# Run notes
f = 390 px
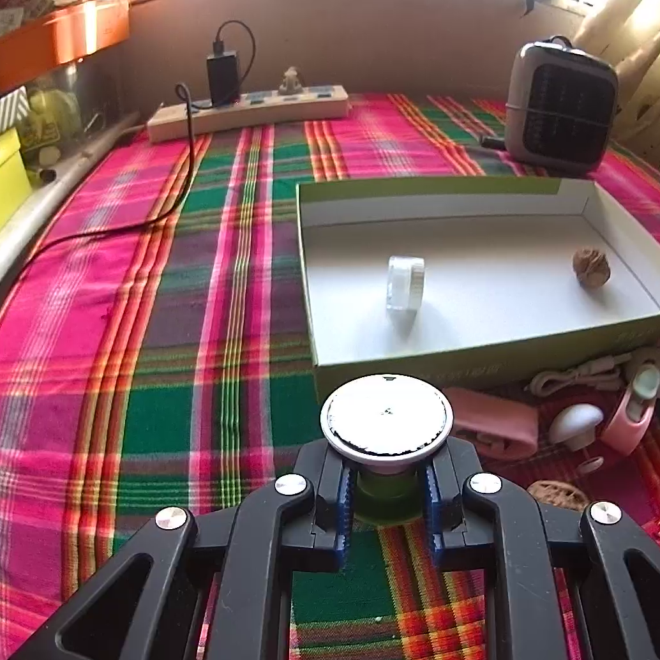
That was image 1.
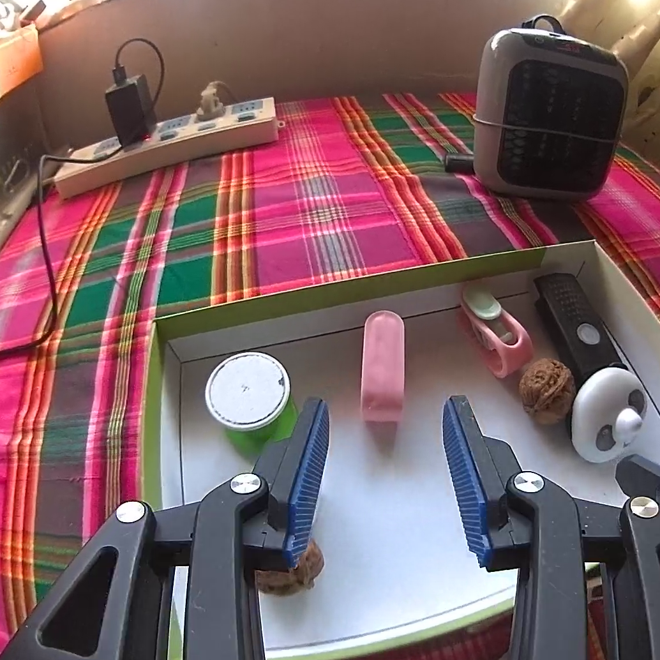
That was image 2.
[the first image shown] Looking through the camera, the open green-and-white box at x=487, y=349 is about 0.15 metres away.
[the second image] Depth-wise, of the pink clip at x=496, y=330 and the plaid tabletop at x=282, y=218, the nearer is the pink clip.
